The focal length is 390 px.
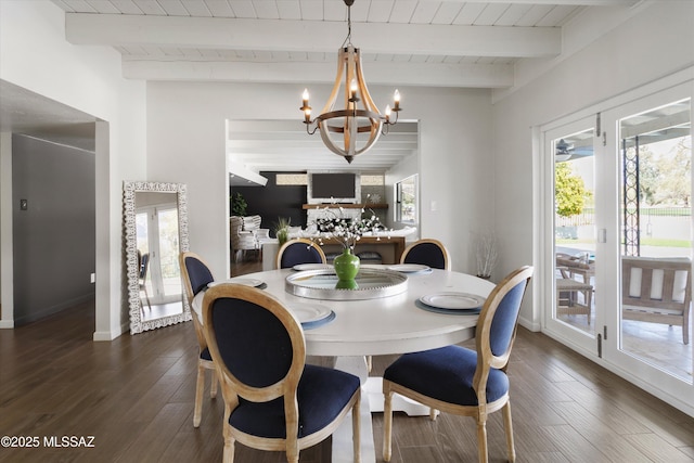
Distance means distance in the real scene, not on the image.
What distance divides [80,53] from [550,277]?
459 centimetres

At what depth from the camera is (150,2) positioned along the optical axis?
2.83 m

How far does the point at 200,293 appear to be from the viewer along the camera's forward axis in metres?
2.03

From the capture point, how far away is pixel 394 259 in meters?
5.12

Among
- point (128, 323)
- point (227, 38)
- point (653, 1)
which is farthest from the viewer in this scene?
point (128, 323)

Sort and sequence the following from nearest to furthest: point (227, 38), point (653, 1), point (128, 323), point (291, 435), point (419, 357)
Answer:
point (291, 435)
point (419, 357)
point (653, 1)
point (227, 38)
point (128, 323)

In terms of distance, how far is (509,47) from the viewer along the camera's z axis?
127 inches

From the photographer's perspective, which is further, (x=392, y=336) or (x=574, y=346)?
(x=574, y=346)

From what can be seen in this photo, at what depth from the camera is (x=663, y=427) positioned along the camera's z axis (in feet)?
6.75

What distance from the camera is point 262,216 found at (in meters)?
12.6

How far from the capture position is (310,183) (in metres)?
11.6

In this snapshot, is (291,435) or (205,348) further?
(205,348)

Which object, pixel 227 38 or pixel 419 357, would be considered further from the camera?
pixel 227 38

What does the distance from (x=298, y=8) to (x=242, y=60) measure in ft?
3.85

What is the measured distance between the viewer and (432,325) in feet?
4.62

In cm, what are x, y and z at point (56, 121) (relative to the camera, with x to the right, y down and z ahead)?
(-269, -102, 360)

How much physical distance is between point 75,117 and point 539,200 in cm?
434

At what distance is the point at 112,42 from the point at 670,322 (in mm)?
4430

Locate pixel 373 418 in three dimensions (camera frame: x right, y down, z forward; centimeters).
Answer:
(15, 105, 218)

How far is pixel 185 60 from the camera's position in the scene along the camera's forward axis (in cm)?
383

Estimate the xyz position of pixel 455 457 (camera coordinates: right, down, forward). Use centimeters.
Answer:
(51, 106, 182)

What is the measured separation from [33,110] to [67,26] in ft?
2.45

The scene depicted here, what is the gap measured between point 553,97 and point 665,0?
114 centimetres
